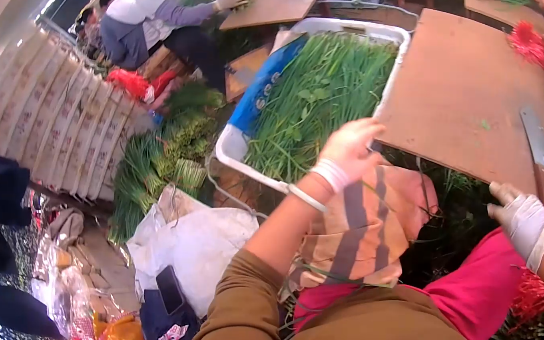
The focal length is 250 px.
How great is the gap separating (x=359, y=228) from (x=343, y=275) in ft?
0.311

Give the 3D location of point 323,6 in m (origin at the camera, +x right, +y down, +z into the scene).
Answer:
(0.239, -0.878, 1.082)

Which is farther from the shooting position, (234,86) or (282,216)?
(234,86)

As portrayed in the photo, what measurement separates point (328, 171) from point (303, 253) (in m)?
0.193

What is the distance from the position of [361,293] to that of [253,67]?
38.17 inches

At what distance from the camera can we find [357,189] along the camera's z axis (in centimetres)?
43.9

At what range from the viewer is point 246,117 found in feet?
2.822

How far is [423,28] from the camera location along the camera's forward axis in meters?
0.589

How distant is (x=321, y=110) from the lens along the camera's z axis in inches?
30.57

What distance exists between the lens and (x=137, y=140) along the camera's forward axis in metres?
1.278

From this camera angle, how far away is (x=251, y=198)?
3.634 feet

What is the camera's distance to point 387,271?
0.425 m

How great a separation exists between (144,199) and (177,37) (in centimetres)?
85.6

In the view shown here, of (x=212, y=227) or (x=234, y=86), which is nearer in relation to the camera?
(x=212, y=227)

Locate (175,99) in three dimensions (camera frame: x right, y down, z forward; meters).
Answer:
(-0.614, -0.441, 1.425)

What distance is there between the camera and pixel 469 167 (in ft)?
1.345

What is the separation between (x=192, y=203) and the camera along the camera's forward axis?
2.482 ft

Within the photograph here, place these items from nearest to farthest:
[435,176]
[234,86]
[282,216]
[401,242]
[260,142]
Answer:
[282,216] < [401,242] < [435,176] < [260,142] < [234,86]

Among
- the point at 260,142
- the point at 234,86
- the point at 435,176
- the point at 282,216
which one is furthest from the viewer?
the point at 234,86

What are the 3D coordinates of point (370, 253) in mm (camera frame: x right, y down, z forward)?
(185, 160, 422)

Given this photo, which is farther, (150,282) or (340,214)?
(150,282)

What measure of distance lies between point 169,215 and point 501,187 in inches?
35.81

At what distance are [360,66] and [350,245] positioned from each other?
62.1cm
